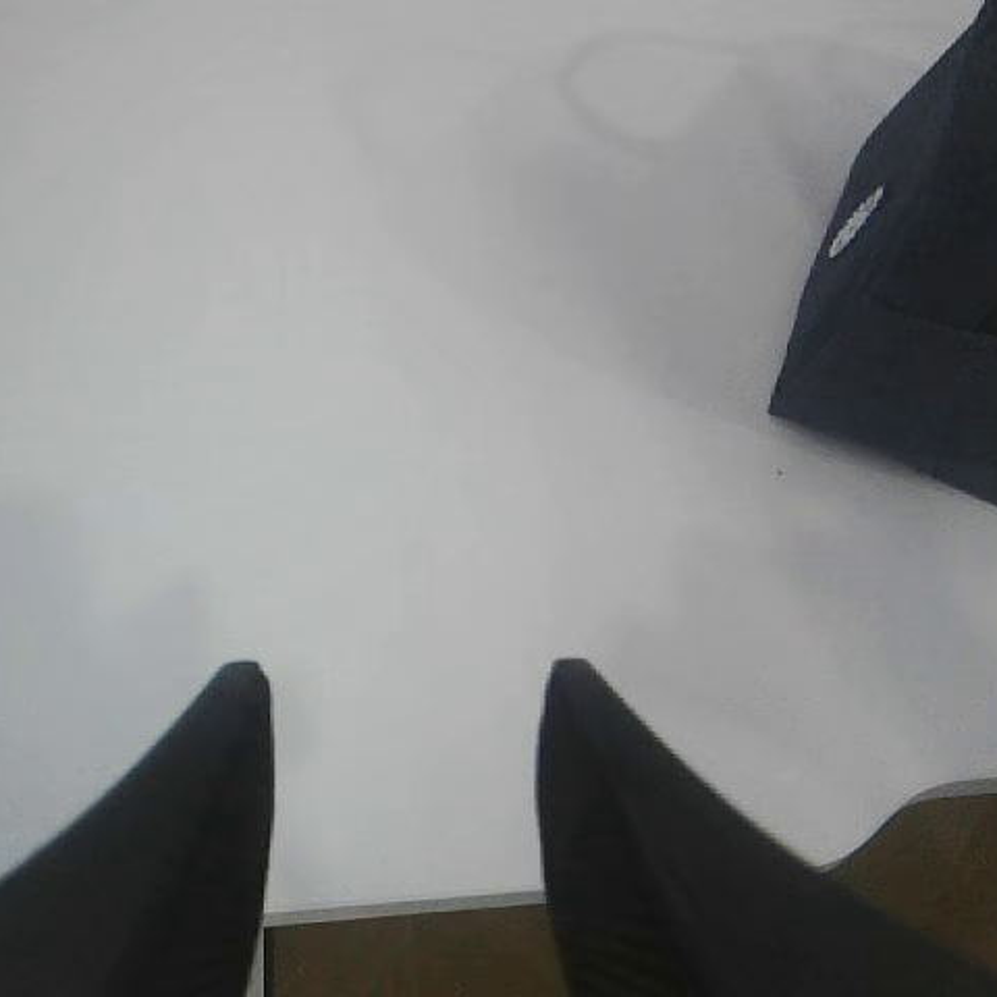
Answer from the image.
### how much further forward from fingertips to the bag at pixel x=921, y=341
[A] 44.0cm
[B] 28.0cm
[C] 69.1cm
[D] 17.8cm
[B]

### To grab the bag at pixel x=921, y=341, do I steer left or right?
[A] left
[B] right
[B]

